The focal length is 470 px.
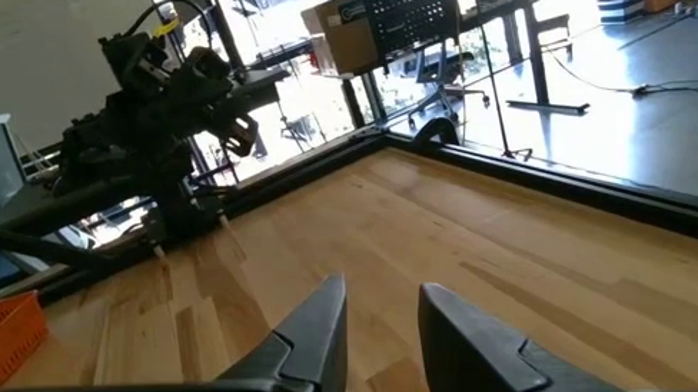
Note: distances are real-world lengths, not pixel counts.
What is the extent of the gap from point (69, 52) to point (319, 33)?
1.361 meters

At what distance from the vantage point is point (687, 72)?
2971 millimetres

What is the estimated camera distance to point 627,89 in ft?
10.045

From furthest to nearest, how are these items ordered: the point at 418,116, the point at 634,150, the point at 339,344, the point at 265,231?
the point at 418,116 → the point at 634,150 → the point at 265,231 → the point at 339,344

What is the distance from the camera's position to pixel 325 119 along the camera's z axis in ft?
10.992

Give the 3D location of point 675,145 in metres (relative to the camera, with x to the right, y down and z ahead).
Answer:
(1.575, -0.244, 2.235)

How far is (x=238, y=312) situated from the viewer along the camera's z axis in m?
0.482

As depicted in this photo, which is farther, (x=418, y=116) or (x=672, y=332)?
(x=418, y=116)

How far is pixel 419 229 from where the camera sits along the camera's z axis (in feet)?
1.703

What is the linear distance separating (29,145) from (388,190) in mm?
2670

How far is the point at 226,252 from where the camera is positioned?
0.635 meters

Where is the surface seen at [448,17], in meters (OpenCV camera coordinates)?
(0.536, -0.956, 2.550)

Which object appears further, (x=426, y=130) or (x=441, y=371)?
(x=426, y=130)

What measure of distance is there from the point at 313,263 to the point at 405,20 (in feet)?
7.329

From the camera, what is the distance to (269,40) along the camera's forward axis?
3177mm

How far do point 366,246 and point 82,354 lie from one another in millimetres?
340

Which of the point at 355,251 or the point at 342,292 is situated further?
the point at 355,251

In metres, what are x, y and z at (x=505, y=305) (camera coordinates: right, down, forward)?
(0.124, 0.086, 0.362)

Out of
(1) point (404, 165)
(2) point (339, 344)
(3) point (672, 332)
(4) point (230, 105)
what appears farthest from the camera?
(1) point (404, 165)

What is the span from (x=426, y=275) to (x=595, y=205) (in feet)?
0.580

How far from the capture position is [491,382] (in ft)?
0.216

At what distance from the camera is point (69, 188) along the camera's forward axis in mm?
857

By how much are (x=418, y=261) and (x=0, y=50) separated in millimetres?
2871
